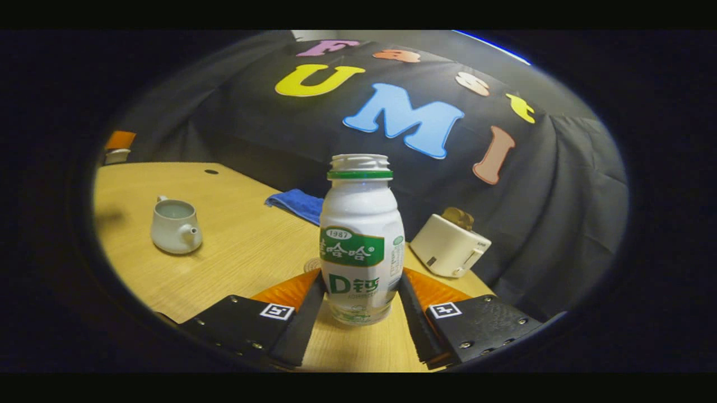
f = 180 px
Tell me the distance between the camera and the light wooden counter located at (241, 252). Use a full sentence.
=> Seen from the camera, the light wooden counter located at (241, 252) lies at a depth of 20.8 centimetres.
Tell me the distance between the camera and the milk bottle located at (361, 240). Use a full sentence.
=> Seen from the camera, the milk bottle located at (361, 240) lies at a depth of 9.8 centimetres.
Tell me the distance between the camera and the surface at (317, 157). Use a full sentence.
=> Seen from the camera, the surface at (317, 157) lies at a depth of 55.9 centimetres.
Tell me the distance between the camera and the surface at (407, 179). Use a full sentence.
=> Seen from the camera, the surface at (407, 179) lies at a depth of 54.6 centimetres.
